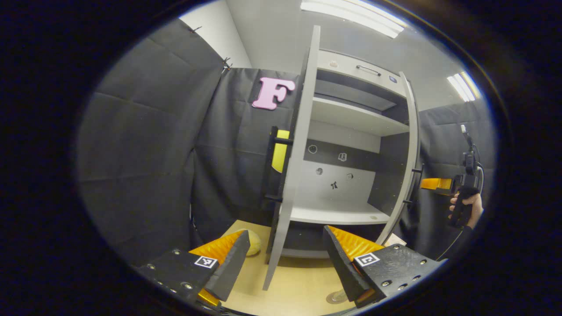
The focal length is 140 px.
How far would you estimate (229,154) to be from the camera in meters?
0.881

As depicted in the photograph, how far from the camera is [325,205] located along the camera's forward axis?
603 mm

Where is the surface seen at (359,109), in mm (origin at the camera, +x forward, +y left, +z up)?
(428, -289, 218)

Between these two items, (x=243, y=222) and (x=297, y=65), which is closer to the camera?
(x=243, y=222)

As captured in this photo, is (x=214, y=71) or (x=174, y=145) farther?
(x=214, y=71)

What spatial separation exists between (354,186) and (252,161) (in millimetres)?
654

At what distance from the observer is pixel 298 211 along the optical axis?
0.500 meters

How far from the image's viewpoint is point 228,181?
2.882ft

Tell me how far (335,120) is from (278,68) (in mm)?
2198

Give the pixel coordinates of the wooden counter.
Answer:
(298,289)

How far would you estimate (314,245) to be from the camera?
51.6cm

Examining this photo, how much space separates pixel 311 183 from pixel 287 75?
0.983 m

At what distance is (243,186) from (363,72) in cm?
99.1

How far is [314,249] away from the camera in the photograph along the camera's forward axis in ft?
1.604

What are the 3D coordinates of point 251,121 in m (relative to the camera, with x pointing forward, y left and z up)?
(0.917, 0.203, 0.310)

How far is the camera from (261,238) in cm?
76.9

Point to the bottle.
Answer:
[337, 297]

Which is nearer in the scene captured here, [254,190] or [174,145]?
[174,145]

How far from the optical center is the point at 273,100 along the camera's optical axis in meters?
0.947
